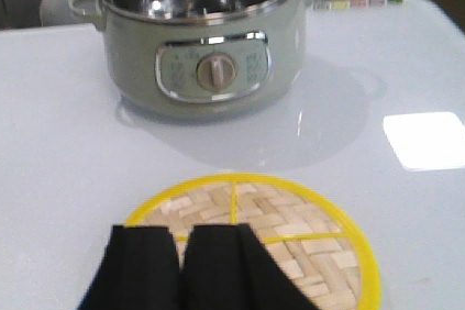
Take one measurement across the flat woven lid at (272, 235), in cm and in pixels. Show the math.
Actual size ≈ 20.0 cm
Edges: (168, 188), (379, 285)
Size in the image = √((379 − 168)² + (285 − 188)²) = 232 px
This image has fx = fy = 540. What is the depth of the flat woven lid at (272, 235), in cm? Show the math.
Distance = focal length × actual size / size in the image = 540 × 20.0 / 232 = 46.6 cm
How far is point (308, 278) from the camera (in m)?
0.41
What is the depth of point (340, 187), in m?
0.53
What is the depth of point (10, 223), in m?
0.53
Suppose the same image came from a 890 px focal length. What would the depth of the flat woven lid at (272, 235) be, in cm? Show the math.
Distance = focal length × actual size / size in the image = 890 × 20.0 / 232 = 76.7 cm
